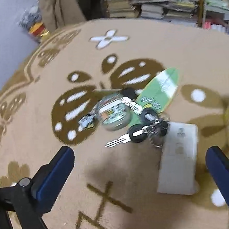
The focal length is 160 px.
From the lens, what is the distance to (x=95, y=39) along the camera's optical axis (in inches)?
16.63

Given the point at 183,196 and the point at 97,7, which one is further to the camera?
the point at 97,7

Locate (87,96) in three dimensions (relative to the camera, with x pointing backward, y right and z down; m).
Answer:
(-0.316, -0.055, -0.036)

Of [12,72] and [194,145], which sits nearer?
[194,145]

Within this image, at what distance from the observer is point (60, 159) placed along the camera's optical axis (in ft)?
0.308

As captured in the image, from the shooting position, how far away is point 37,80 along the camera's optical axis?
0.389m

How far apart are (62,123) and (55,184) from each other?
22.4 cm

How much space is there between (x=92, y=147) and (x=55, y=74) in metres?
0.222

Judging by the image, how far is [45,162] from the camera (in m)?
0.265

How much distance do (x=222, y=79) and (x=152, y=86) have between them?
0.497 feet

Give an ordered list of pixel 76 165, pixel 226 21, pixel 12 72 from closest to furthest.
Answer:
1. pixel 76 165
2. pixel 226 21
3. pixel 12 72

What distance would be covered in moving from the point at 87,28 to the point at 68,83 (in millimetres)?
262

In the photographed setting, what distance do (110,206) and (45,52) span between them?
491mm

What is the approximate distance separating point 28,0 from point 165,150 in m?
1.416

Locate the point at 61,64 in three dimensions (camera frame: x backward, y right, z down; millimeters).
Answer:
(-394, -144, -128)

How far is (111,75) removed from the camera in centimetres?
33.0

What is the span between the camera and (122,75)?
0.323 meters

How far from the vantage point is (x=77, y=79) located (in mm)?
345

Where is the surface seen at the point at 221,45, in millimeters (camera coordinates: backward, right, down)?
(-317, 274, -178)

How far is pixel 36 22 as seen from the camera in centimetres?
97.2

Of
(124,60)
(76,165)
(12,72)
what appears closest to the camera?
(76,165)

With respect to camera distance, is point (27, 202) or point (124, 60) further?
point (124, 60)

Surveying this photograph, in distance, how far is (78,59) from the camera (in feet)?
1.265
